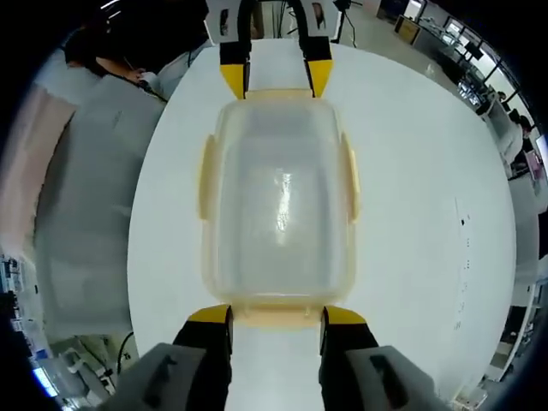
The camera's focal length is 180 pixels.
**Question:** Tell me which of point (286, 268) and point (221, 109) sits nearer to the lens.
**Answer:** point (286, 268)

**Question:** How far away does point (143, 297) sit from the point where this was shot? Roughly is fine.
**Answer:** 197 millimeters

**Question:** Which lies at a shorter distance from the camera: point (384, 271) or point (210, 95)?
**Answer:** point (384, 271)

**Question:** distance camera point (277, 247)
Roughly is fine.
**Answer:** 180 millimeters

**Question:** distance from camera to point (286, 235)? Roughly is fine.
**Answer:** 181 millimeters

